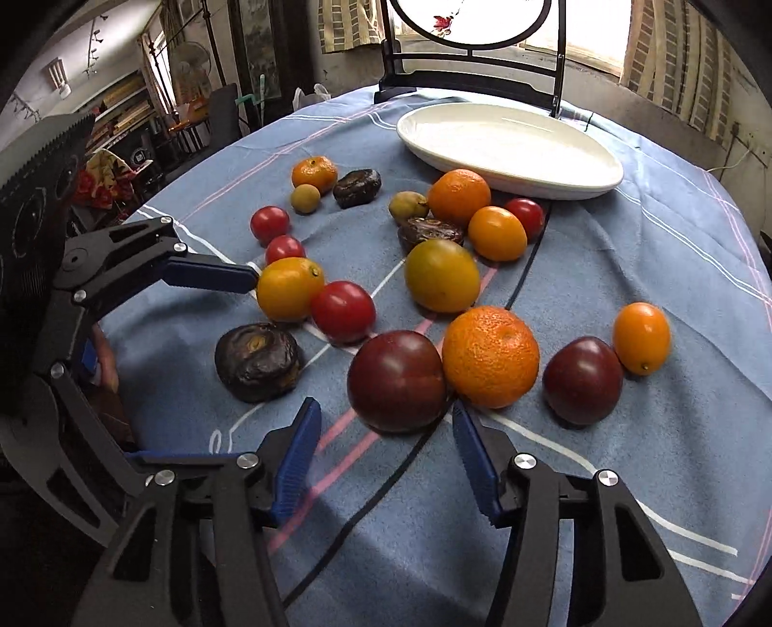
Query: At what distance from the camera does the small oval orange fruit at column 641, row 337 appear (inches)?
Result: 4.3in
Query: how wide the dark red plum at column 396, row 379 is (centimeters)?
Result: 3.8cm
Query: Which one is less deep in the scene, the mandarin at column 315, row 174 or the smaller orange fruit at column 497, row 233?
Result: The smaller orange fruit
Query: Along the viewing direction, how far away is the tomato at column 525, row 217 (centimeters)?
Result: 17.5cm
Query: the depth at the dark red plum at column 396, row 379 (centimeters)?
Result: 10.6cm
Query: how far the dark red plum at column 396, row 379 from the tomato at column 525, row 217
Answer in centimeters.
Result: 14.7cm
